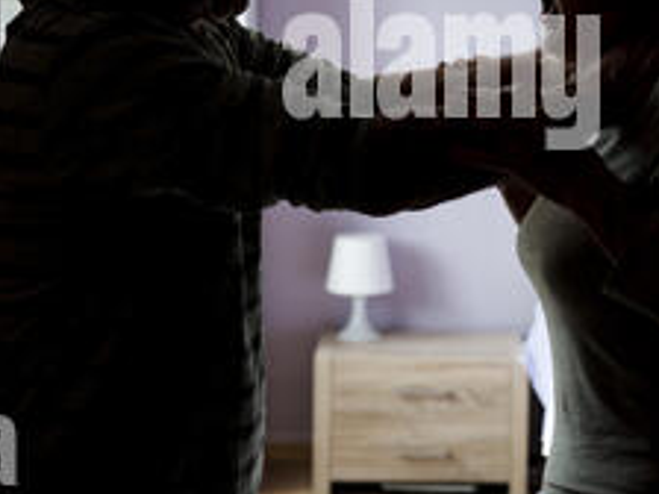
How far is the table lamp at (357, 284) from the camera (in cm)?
355.1
